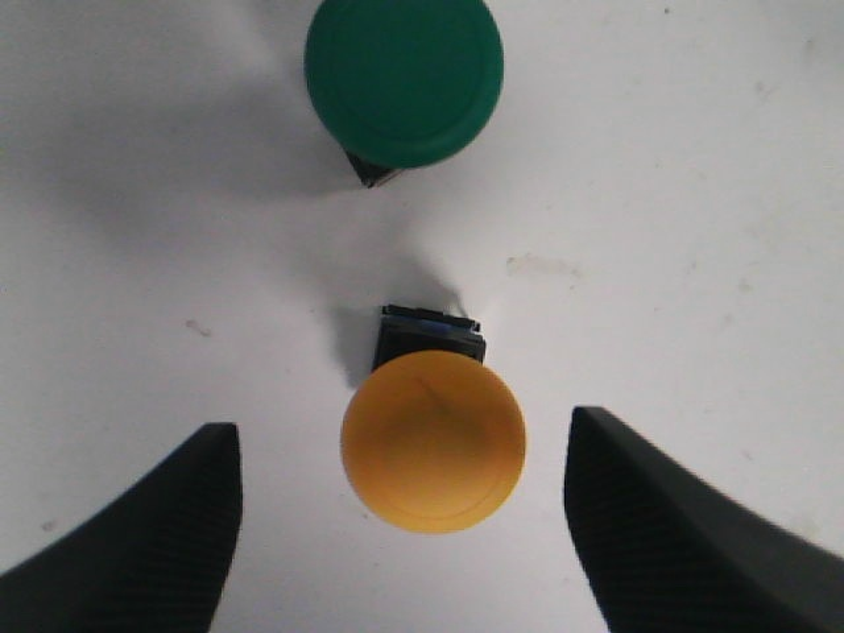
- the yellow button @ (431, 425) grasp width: 3.7 centimeters
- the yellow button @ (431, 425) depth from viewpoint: 13.0 centimeters
